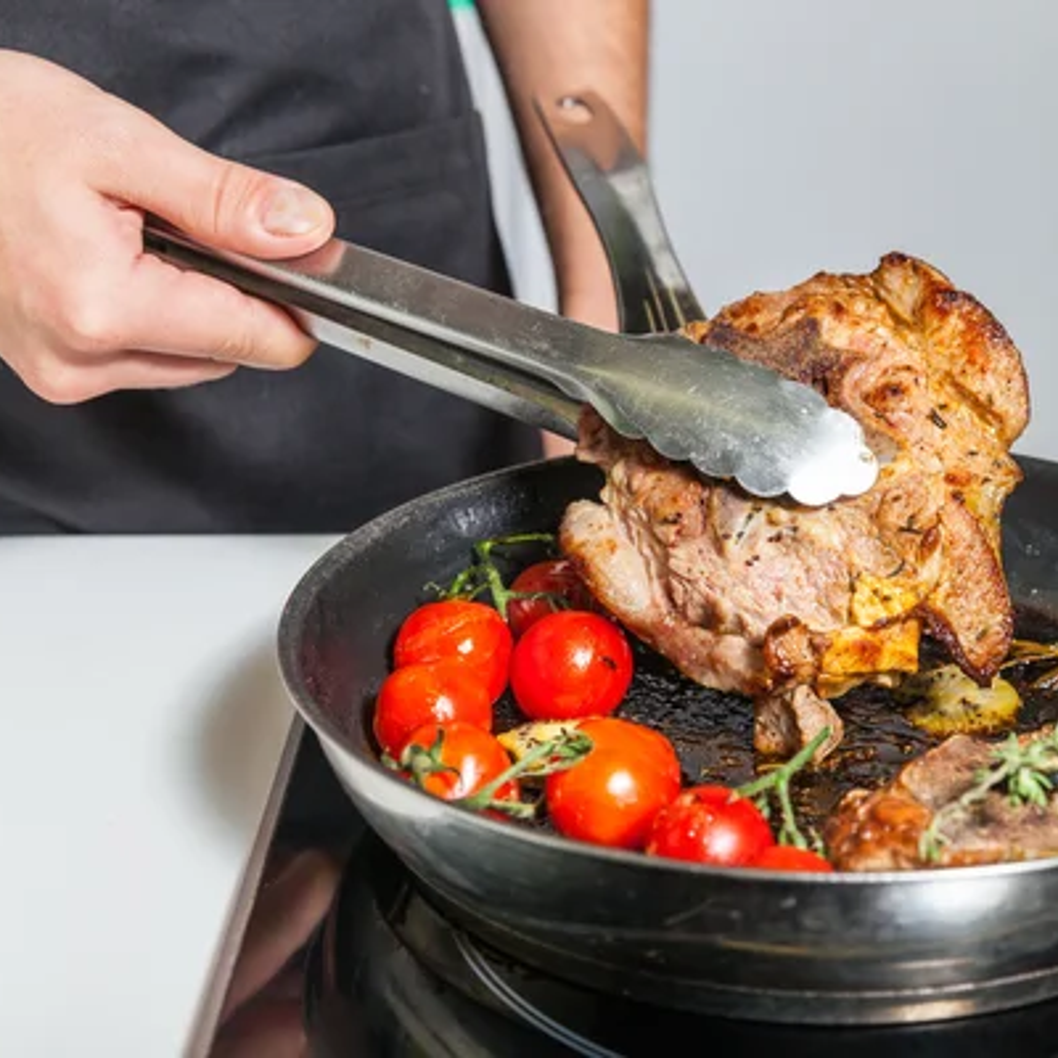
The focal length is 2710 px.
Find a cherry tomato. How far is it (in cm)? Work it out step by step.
Position in the image: (614, 784)
Edge pixels: (572, 837), (657, 733)
Size in pixels = sqrt((657 - 572)**2 + (837 - 733)**2) = 134 px
Real size ~ 3.3 cm
Distance from the camera = focal length * real size / size in pixels = 2710 * 3.3 / 134 = 66.7 cm
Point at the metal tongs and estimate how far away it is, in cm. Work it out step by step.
Position in the image: (559, 368)
Edge pixels: (146, 236), (876, 469)
Size in pixels = sqrt((876 - 146)**2 + (469 - 236)**2) = 766 px
Real size ~ 20.1 cm
Distance from the camera = focal length * real size / size in pixels = 2710 * 20.1 / 766 = 71.1 cm
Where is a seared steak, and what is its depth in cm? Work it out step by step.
Position in the image: (847, 551)
Edge pixels: (678, 667), (990, 318)
Size in pixels = sqrt((990 - 678)**2 + (667 - 318)**2) = 468 px
Real size ~ 12.8 cm
Distance from the camera = focal length * real size / size in pixels = 2710 * 12.8 / 468 = 74.1 cm
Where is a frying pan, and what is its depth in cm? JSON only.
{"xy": [842, 913], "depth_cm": 58.8}
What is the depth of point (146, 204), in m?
0.75
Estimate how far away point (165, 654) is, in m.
0.82
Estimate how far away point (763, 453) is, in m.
0.70
